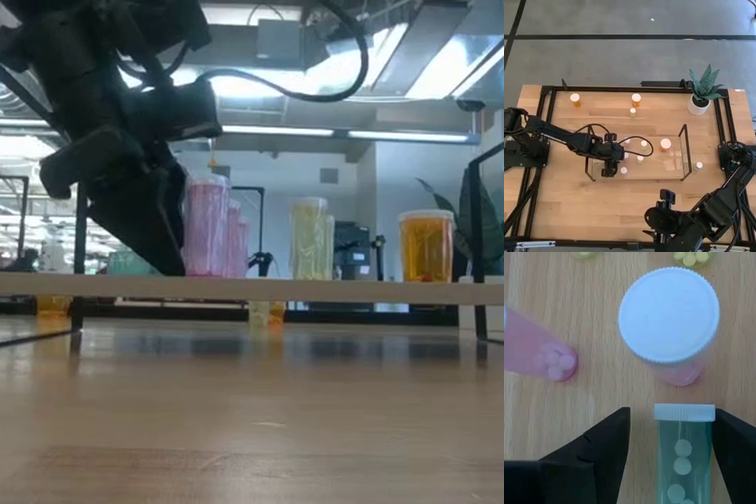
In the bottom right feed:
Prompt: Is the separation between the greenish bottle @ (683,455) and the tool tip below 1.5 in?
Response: yes

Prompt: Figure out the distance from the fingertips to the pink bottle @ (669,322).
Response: The pink bottle @ (669,322) is located 6 cm from the end effector's fingertips.

